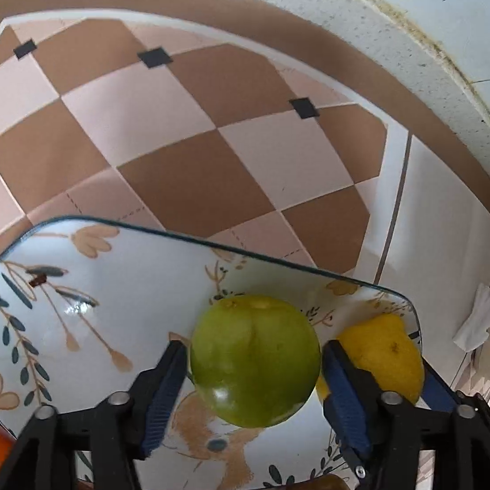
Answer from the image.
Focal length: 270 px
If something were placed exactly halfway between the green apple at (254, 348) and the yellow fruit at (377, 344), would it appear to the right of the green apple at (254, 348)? Yes.
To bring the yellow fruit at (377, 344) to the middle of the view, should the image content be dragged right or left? Left.
